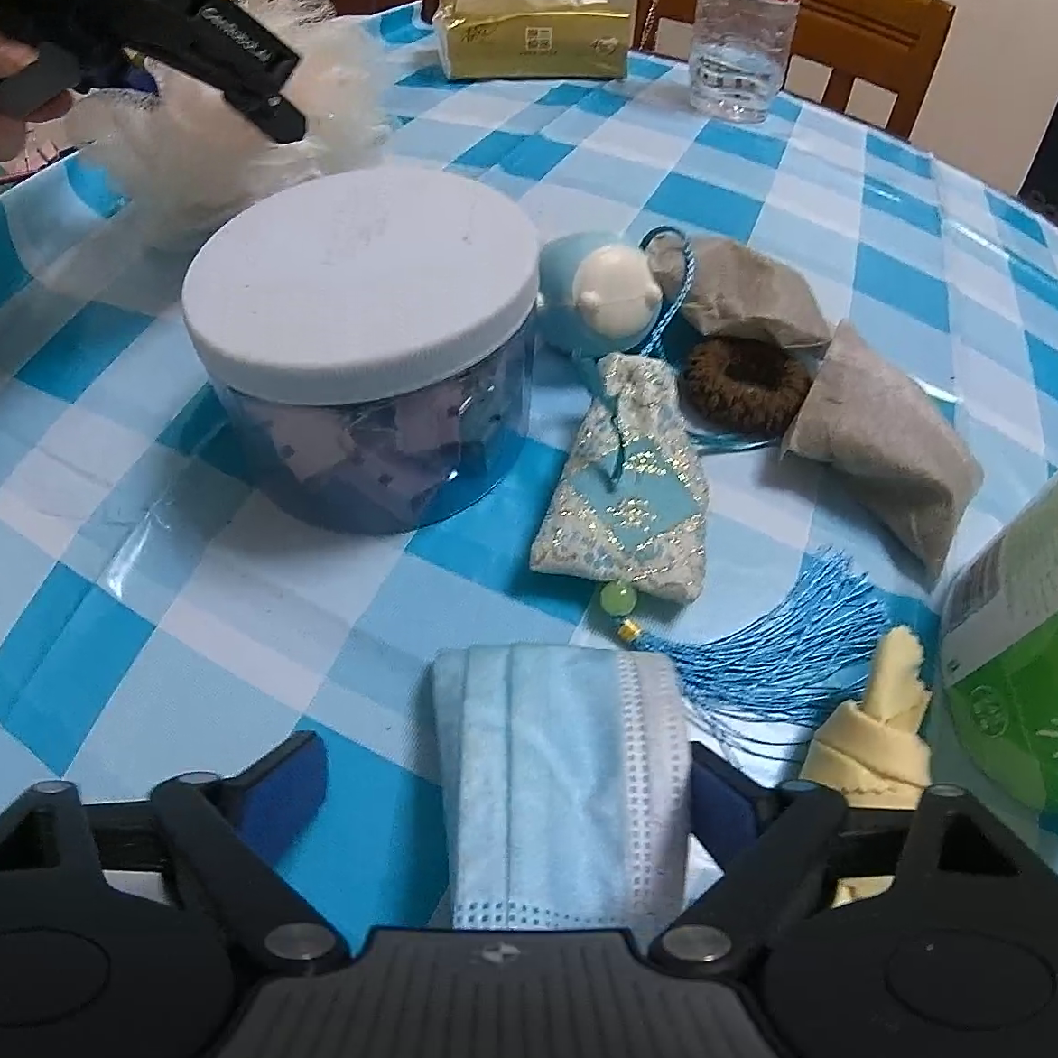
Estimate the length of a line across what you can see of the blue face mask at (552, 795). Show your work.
True size ~ 5.0 cm
Edge pixels: (444, 795), (687, 795)
Size in the image = 687 - 444 = 243 px
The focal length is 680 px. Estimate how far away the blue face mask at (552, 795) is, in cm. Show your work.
Distance from the camera = focal length * true size / size in the image = 680 * 5.0 / 243 = 14.0 cm
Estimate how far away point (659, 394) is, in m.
0.194
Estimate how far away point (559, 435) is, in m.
0.215
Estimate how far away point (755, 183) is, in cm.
31.1
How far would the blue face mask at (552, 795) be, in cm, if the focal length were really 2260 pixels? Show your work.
Distance from the camera = focal length * true size / size in the image = 2260 * 5.0 / 243 = 46.5 cm
